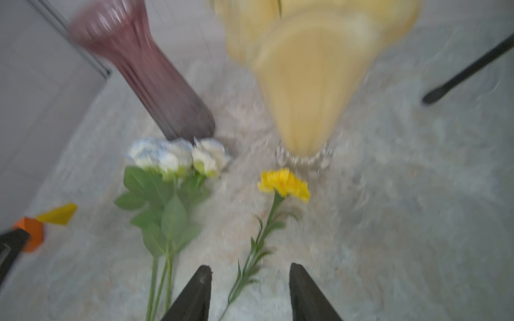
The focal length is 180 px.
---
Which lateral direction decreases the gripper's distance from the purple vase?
left

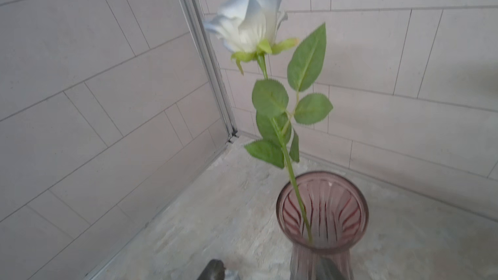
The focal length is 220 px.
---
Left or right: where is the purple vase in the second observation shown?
right

